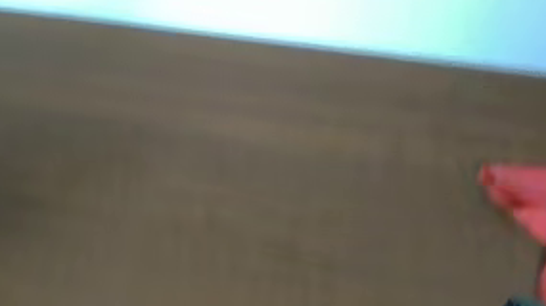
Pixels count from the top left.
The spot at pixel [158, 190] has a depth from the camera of 59 cm.
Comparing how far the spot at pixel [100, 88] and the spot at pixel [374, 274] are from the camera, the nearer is the spot at pixel [374, 274].
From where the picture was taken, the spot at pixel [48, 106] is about 65 cm away.
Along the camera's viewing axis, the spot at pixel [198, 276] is 55 cm out.
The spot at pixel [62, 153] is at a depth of 62 cm.
